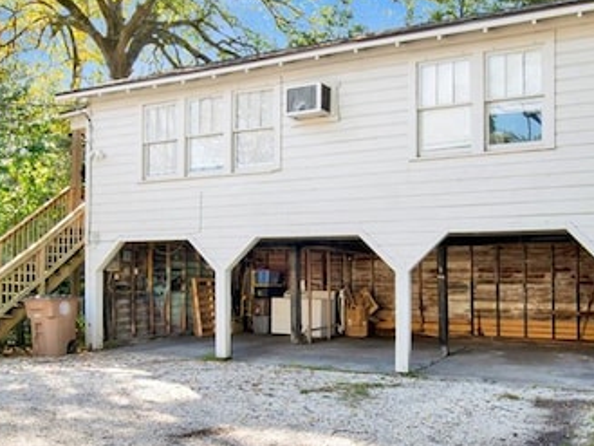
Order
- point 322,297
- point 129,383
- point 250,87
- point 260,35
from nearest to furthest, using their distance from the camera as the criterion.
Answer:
1. point 129,383
2. point 250,87
3. point 322,297
4. point 260,35

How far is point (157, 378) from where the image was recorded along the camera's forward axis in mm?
8343

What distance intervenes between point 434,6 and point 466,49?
1206 centimetres

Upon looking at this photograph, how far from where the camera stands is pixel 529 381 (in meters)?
8.34

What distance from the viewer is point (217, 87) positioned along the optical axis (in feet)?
35.2

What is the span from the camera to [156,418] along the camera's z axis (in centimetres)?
601

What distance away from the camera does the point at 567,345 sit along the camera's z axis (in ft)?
41.9

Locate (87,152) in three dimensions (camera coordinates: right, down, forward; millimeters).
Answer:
(-4009, -1315, 11868)

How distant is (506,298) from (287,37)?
10556mm

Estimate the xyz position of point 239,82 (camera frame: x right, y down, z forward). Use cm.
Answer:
(-97, -233, 1056)

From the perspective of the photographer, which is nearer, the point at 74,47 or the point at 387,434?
the point at 387,434

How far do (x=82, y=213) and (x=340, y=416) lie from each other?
827cm

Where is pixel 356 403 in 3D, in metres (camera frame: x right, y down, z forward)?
(0.68, 2.07, 6.83)

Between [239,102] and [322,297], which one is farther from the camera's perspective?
[322,297]

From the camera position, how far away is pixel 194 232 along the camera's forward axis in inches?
419

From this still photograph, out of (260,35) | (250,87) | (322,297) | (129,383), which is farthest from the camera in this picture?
(260,35)

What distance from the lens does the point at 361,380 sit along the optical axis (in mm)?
8386

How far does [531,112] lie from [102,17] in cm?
1506

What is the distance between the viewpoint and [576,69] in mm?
8086

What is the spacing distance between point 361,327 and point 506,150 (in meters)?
7.03

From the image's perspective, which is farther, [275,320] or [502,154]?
[275,320]

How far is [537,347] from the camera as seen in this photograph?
12297 mm

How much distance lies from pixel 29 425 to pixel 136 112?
699cm
